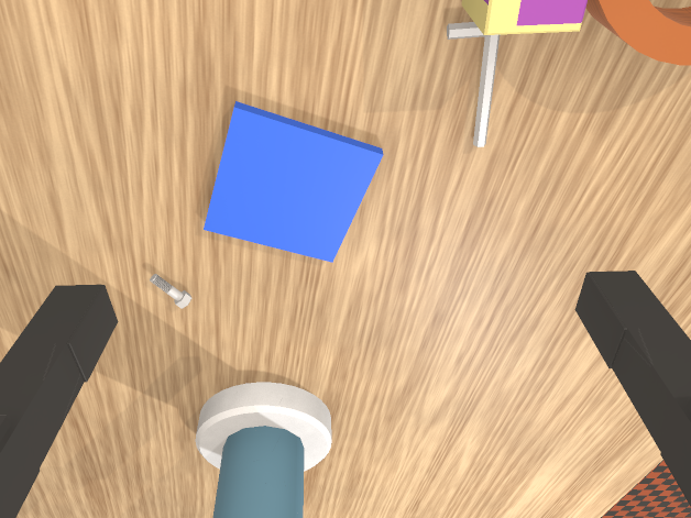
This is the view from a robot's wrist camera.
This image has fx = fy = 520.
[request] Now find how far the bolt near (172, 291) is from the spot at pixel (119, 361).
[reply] 77mm
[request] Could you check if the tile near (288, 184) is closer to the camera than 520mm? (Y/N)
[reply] Y
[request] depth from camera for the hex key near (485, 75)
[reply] 202mm
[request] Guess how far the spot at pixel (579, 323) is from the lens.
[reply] 308mm
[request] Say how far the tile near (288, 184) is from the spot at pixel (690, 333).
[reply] 265mm
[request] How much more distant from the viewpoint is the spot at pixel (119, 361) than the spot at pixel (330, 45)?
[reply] 115mm
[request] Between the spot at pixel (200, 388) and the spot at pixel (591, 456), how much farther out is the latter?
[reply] 81mm
